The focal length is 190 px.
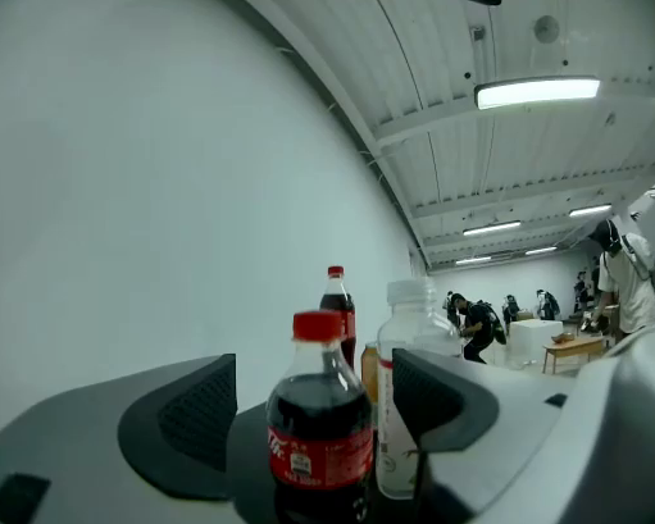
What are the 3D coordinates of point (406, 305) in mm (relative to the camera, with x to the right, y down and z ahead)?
(61, 34, 142)

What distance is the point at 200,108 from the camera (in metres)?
0.434

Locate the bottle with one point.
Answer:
(321, 427)

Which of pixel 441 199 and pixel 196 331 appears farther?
pixel 441 199

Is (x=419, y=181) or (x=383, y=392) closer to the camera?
(x=383, y=392)

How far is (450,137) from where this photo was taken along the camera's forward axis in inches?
65.69

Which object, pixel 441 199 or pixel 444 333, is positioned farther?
pixel 441 199

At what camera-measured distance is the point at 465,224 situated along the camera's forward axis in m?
3.621

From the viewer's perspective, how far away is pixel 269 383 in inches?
21.07

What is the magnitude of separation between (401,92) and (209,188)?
68.79 inches

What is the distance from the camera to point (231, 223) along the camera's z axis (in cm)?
51.6

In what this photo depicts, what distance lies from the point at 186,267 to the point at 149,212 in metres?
0.152

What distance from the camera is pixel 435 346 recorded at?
0.116 metres

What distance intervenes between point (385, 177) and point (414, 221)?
1.283 m

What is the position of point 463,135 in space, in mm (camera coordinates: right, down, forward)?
(1456, -1337, 1601)

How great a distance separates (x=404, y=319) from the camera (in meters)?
0.140

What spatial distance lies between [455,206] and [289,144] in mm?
3024

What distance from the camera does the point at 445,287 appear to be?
5.241 meters
